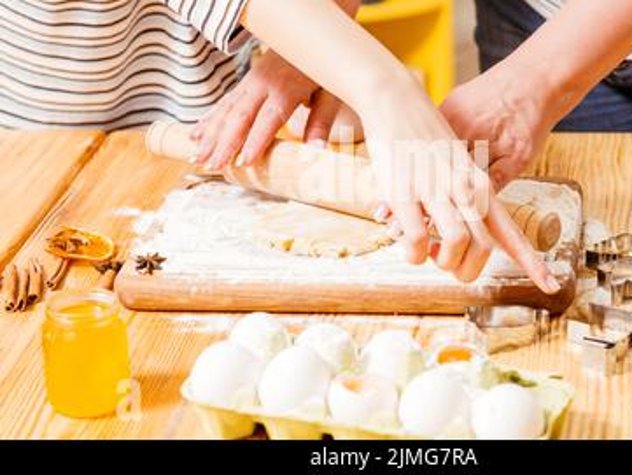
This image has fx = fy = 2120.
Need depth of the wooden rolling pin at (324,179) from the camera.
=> 162.6 cm
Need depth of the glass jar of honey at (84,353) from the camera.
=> 135.7 cm
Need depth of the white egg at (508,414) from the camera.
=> 127.3 cm
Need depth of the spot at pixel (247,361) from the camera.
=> 132.4 cm
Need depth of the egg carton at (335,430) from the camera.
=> 130.3 cm
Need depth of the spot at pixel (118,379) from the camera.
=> 136.9 cm
